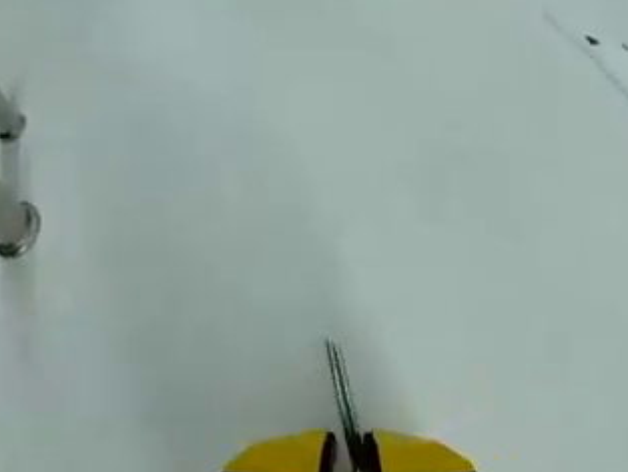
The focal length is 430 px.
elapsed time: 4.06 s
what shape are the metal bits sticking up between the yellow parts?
they're long, thin and straight, like little rods.
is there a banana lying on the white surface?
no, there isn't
Between the spot at pixel (344,396) and the surface at (354,51), how far is it, in centimetres? Roughly is fine.
16
Quick one: the surface at (354,51) or the surface at (41,440), which is farther out from the camera?
surface at (354,51)
Report the depth value at the surface at (414,101). In centimetres, please. Roughly is fine.
18
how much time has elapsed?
4.06 s
Camera distance of the surface at (219,286), in centimetres? Roughly is fine.
14
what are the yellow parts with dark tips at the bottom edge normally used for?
they look like gripper fingers, which are used for grabbing and holding things.
